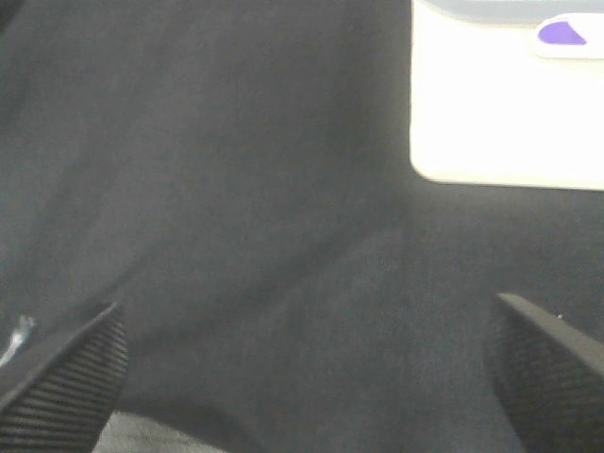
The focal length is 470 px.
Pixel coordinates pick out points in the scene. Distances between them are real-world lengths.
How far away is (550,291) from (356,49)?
346 mm

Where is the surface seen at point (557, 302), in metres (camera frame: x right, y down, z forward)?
(0.201, 0.073, 0.377)

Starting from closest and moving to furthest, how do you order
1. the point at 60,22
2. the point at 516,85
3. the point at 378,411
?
the point at 378,411
the point at 516,85
the point at 60,22

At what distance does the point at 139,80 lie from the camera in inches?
22.40

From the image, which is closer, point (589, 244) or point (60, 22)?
point (589, 244)

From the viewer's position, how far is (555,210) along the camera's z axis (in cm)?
42.2

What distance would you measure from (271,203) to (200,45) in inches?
10.55

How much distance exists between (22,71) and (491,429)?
0.641 m

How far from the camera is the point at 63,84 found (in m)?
0.577

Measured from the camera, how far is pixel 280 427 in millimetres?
341

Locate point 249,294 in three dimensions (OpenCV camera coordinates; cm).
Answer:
(-4.5, 7.2, 40.0)

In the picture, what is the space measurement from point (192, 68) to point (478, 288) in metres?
0.408

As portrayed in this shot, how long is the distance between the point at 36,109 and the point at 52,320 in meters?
0.279

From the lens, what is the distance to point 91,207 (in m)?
0.466

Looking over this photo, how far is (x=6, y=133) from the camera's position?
0.542 metres

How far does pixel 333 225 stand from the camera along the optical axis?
432 millimetres

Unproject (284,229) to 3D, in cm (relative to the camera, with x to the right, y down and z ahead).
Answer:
(-1.6, 1.8, 43.3)

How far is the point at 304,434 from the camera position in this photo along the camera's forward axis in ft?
1.107

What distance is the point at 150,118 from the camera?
1.737 feet

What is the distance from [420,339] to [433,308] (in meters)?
0.029

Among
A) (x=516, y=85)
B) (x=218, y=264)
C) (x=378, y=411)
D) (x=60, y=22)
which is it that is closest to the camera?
(x=378, y=411)

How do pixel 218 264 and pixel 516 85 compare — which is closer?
pixel 218 264
